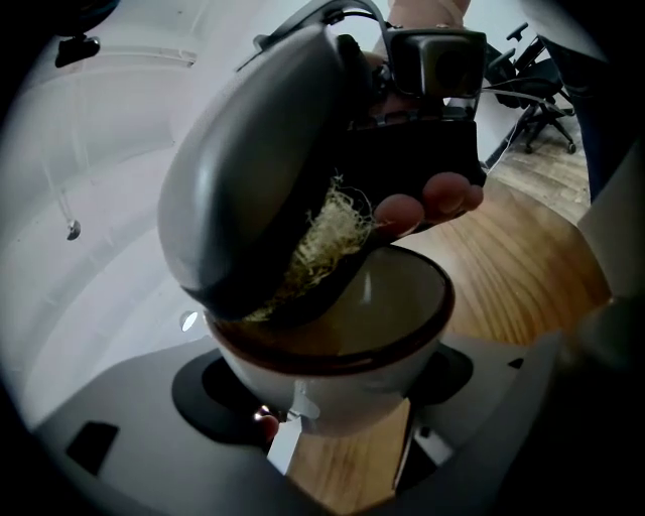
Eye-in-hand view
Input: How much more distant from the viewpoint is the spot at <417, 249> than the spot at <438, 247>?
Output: Approximately 6.2 centimetres.
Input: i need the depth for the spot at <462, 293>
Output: Approximately 19.4 centimetres.
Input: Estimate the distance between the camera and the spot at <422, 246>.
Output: Approximately 35.6 centimetres.
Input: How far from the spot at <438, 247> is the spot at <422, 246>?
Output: Approximately 5.4 centimetres.
